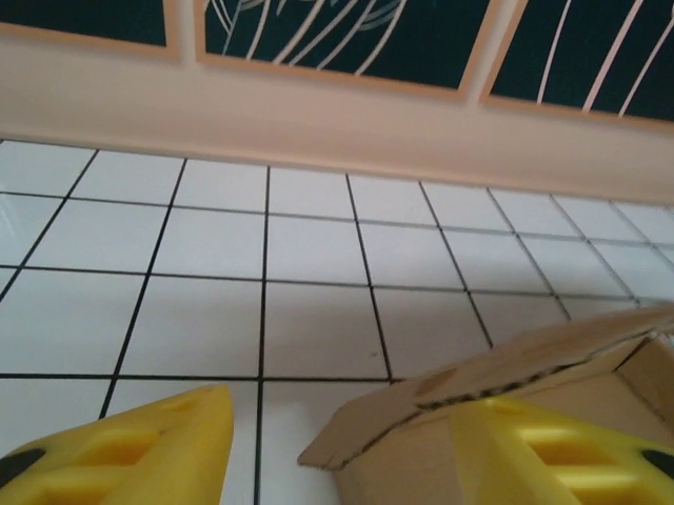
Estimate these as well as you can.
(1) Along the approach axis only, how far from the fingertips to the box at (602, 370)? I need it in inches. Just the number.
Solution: 8.2
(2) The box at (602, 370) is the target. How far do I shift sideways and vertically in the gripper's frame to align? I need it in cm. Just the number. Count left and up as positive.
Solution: -23.0, -17.7
